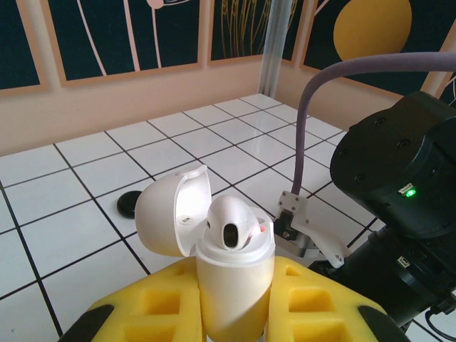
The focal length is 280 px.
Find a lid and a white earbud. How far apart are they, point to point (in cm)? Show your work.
Lid: at (173, 206), depth ≈ 7.0 cm
White earbud: at (231, 221), depth ≈ 6.8 cm
Gap in the image plane ≈ 1.5 cm
Depth gap = 7.0 − 6.8 = 0.2 cm
Straight-line distance = √(gap in the image plane² + depth gap²) = √(1.5² + 0.2²) = 1.5 cm
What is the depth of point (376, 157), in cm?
15.4
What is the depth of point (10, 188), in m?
0.430
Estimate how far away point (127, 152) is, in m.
0.543
